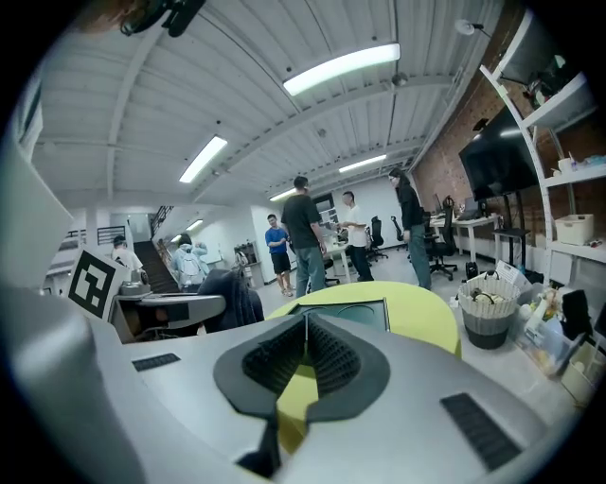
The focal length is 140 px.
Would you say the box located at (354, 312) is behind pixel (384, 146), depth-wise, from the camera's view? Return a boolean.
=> False
